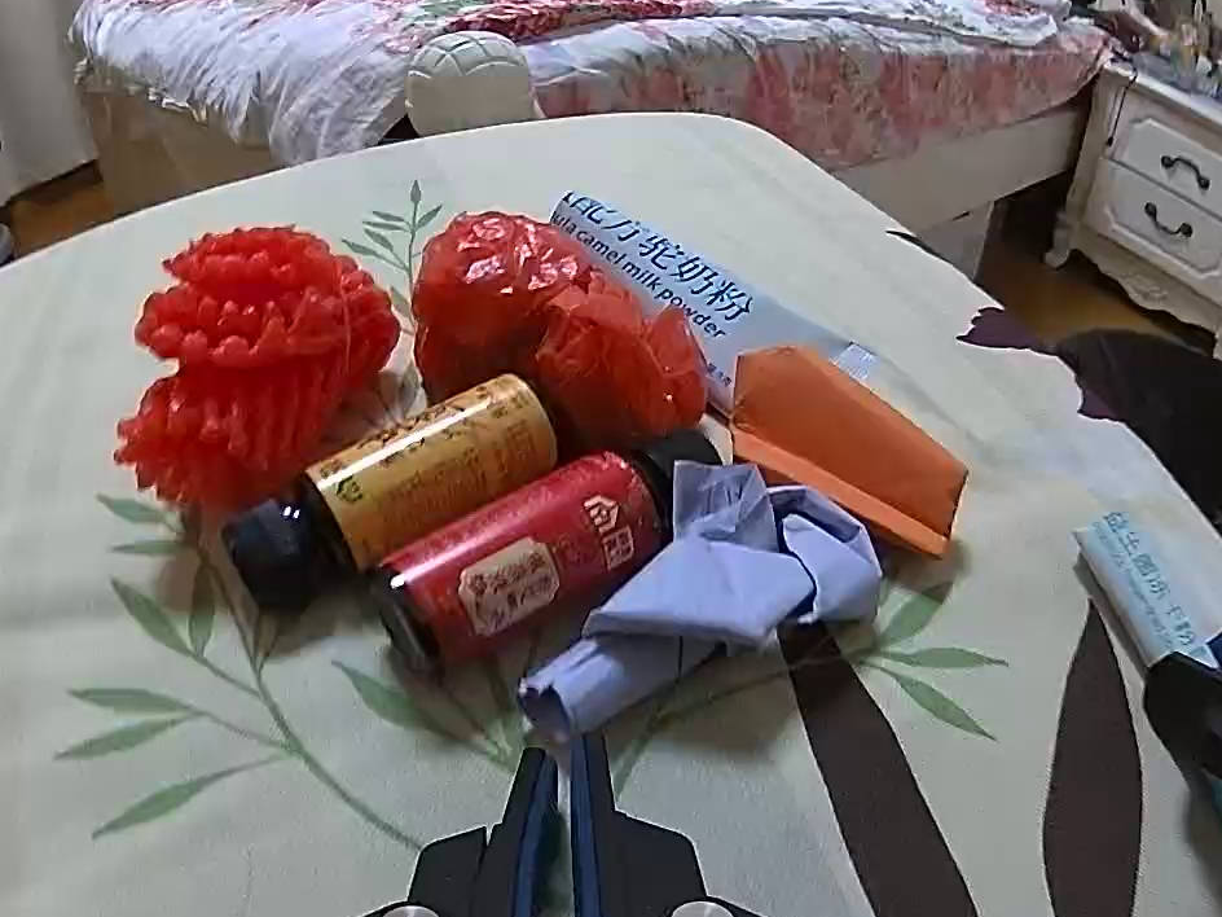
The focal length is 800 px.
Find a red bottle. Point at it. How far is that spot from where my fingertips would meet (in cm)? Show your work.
Where the fingertips would meet: at (552, 781), depth ~ 13.1 cm
Red bottle: at (559, 542), depth ~ 13.8 cm
Ahead = object depth - fingertip depth = 13.8 - 13.1 = 0.7 cm
Right of the fingertips ~ 0.1 cm
Down from the fingertips ~ -4.0 cm
Straight-line distance = sqrt(ahead**2 + right**2 + down**2) = sqrt(0.7**2 + 0.1**2 + (-4.0)**2) = 4.1 cm
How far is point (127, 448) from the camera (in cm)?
14.4
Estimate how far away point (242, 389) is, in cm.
15.2
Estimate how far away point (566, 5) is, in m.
0.560
